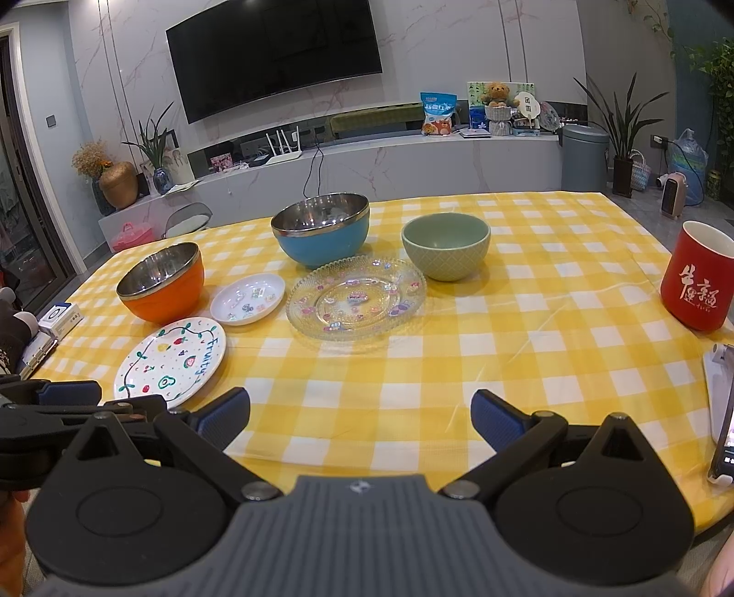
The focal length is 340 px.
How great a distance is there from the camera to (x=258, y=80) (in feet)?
5.071

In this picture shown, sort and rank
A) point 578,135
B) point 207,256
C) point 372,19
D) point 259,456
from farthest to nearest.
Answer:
point 372,19 > point 578,135 > point 207,256 > point 259,456

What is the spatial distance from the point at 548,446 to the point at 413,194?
5.829ft

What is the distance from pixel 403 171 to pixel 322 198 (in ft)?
4.354

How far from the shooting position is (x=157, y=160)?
1841 millimetres

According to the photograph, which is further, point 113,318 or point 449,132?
point 449,132

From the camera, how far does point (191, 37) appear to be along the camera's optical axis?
1.357 metres

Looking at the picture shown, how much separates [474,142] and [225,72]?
1437 mm

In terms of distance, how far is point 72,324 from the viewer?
0.463 m

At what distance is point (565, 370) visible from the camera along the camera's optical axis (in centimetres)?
24.4

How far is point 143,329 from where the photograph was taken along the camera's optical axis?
0.408 meters

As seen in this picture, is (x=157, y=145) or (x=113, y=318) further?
(x=157, y=145)

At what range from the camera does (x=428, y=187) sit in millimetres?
1680

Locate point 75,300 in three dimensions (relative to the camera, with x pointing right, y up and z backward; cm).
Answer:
(-64.3, 2.0, -57.2)

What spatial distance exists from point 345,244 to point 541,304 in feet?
0.758

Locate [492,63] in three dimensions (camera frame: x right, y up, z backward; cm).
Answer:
(71.0, 133.3, -141.7)

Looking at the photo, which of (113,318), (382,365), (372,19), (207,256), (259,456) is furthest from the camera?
(372,19)

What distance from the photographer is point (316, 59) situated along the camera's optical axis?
1.459 meters

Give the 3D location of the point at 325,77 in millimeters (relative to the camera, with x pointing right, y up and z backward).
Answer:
(-191, 1230, -1522)

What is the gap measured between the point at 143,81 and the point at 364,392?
2546 mm

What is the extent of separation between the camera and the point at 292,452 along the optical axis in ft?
0.767

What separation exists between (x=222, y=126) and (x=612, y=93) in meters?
2.378

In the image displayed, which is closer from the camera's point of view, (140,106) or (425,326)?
(425,326)
